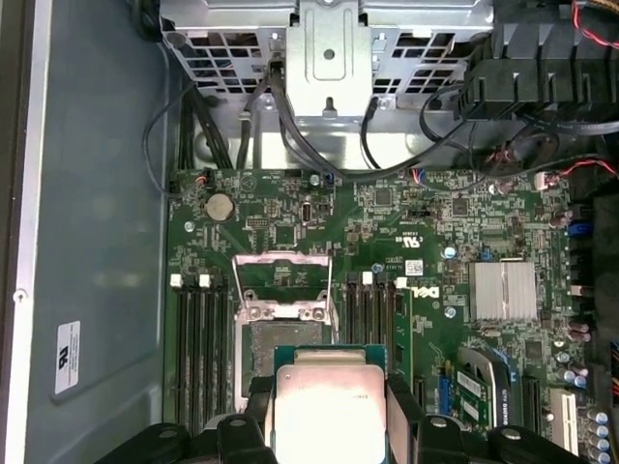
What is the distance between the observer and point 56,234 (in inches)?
6.22

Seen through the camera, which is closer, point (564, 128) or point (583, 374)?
point (564, 128)

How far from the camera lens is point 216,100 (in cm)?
31.1

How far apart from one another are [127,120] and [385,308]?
0.690ft

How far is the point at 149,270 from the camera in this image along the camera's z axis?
0.863 ft

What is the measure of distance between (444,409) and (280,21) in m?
0.277

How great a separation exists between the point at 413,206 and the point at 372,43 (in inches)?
4.63

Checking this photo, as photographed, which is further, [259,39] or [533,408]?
[533,408]

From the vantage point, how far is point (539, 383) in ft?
0.895

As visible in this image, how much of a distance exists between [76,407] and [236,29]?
0.709ft

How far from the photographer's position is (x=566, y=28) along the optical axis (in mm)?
215

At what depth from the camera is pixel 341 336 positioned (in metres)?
0.281

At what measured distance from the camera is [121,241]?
22.0 cm

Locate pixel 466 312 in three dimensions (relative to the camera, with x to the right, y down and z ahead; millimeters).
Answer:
(117, 57, 282)

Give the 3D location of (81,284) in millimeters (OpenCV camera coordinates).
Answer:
(-107, 23, 181)

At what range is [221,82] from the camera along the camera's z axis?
0.941 ft

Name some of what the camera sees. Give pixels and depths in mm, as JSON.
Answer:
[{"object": "cpu cover", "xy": [330, 411], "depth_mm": 146}, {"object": "motherboard", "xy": [426, 217], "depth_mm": 286}]

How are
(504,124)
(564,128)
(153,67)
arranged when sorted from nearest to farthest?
(564,128) → (153,67) → (504,124)
